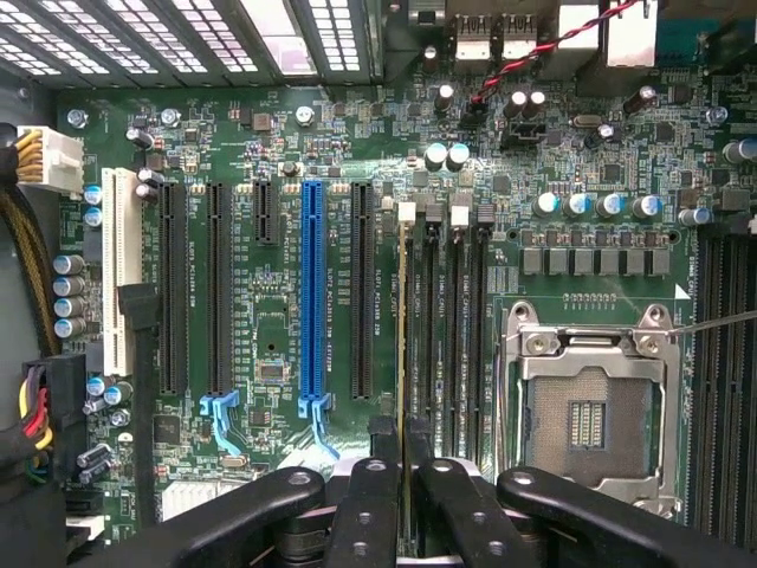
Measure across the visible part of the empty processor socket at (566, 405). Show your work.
Real size: about 7.4 cm
Opposite edges: (502, 404), (678, 409)
Apparent size = sqrt((678 - 502)^2 + (409 - 404)^2) = 176 px
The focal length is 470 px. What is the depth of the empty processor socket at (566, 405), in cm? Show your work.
Depth = focal length * real size / apparent size = 470 * 7.4 / 176 = 19.8 cm
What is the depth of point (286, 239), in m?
0.201
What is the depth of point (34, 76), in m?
0.190
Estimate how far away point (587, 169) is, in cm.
19.4
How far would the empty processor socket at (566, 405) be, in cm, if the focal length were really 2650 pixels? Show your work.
Depth = focal length * real size / apparent size = 2650 * 7.4 / 176 = 111.4 cm
